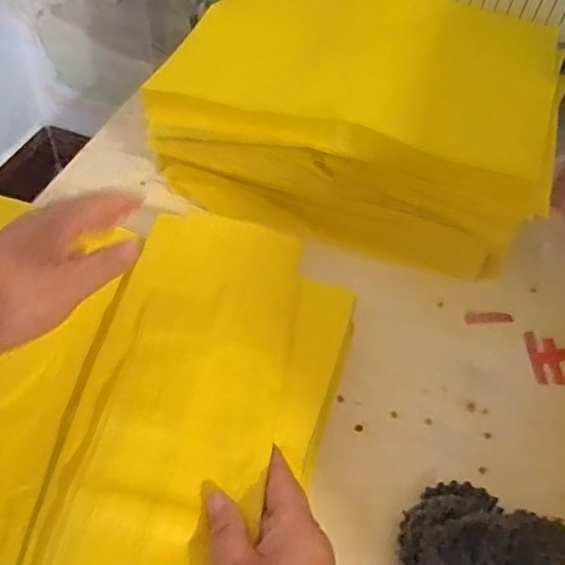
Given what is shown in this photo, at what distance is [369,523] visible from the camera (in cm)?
41.6

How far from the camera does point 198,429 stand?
13.99 inches

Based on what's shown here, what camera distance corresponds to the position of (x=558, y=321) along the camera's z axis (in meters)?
0.546

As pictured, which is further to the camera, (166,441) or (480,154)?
(480,154)

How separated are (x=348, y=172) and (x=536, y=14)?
315 millimetres

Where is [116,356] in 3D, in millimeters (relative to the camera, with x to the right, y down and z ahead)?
(-114, 50, 388)

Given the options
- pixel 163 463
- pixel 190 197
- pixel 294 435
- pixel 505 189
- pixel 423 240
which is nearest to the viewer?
pixel 163 463

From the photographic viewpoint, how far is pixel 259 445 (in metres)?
0.354

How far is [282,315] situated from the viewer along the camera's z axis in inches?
16.73

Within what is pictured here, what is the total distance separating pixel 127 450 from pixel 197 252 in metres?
0.167

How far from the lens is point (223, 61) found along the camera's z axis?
537mm

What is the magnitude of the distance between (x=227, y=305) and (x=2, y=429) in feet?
0.558

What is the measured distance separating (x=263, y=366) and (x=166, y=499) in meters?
0.109

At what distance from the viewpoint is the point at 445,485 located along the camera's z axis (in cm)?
42.9

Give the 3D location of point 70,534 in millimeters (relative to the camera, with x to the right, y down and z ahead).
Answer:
(-114, 136, 309)

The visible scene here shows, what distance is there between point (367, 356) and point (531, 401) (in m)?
0.140

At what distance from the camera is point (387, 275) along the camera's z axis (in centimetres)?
55.7

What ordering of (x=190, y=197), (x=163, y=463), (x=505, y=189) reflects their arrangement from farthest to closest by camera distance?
(x=190, y=197)
(x=505, y=189)
(x=163, y=463)

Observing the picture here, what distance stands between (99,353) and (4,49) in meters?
0.770

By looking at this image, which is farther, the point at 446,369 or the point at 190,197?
the point at 190,197

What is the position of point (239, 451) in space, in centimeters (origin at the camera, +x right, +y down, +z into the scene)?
(-2.6, 10.3, 35.0)

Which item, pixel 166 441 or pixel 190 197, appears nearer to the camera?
pixel 166 441

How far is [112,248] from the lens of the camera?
328mm
